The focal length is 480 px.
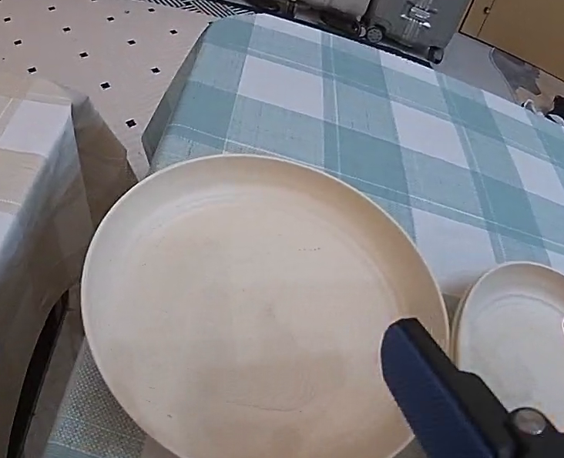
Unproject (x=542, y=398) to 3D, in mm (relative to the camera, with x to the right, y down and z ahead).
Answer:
(208, 133, 313)

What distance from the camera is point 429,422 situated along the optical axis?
0.297 ft

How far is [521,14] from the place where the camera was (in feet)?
7.968

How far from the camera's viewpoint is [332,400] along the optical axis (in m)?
0.285

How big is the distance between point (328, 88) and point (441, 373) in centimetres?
47.9

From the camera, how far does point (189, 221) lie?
32.8cm

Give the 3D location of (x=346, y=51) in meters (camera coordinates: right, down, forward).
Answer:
(0.094, -0.238, 0.610)

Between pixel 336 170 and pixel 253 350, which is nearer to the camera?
pixel 253 350

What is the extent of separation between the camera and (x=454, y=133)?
556 mm

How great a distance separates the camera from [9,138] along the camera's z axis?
475 millimetres

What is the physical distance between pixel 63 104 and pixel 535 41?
2980 mm

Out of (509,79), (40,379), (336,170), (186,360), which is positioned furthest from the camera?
(509,79)

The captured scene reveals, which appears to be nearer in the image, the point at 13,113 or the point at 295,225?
the point at 295,225

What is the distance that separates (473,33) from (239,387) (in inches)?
113.03

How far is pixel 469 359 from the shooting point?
1.019 ft

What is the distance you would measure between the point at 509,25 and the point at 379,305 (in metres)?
2.845

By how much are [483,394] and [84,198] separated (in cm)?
65.5

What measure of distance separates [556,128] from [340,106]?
452 mm

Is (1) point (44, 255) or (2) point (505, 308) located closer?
(2) point (505, 308)

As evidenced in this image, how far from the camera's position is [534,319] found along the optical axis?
0.364 m

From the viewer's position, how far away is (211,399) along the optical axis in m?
0.260

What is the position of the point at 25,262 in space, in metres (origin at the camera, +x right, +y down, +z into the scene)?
(-0.282, 0.043, 0.470)

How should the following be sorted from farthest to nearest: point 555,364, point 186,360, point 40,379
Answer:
point 40,379, point 555,364, point 186,360
